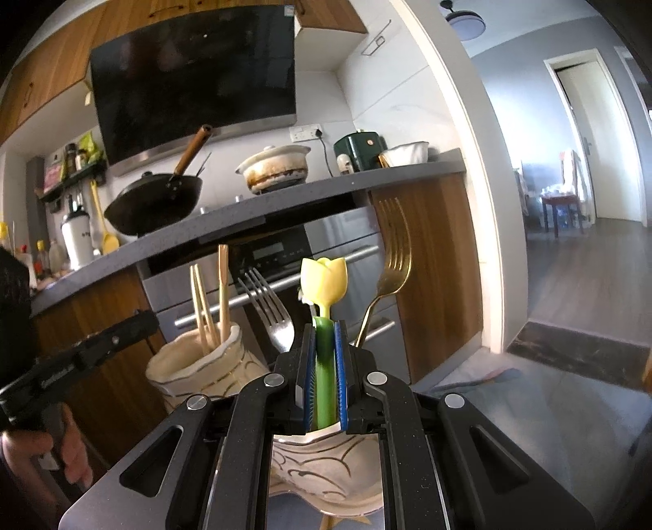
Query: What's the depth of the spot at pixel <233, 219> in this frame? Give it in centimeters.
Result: 48.1 cm
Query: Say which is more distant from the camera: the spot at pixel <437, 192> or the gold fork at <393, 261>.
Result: the spot at pixel <437, 192>
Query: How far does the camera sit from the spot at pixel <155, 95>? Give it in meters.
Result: 0.653 m
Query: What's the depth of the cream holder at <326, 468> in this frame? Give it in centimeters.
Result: 10.3 cm
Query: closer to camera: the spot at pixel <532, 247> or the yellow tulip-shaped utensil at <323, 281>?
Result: the yellow tulip-shaped utensil at <323, 281>
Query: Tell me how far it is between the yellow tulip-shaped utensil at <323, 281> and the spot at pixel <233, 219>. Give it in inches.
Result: 15.8 in
